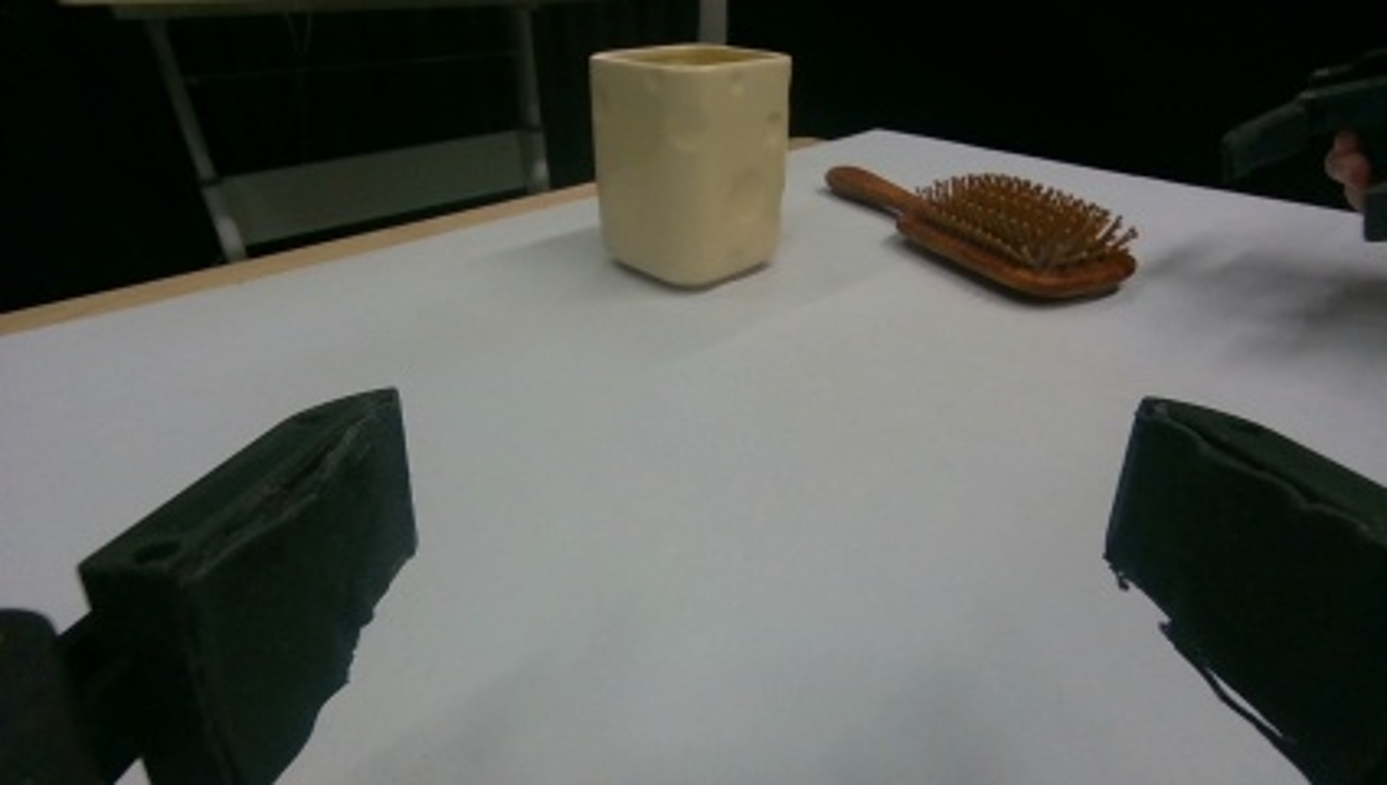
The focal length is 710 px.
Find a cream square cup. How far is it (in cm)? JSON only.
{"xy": [691, 99], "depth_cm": 32.5}
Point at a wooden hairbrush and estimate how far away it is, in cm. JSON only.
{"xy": [1009, 227], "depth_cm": 38.3}
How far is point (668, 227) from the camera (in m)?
0.361
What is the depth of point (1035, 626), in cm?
19.0
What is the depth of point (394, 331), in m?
0.340
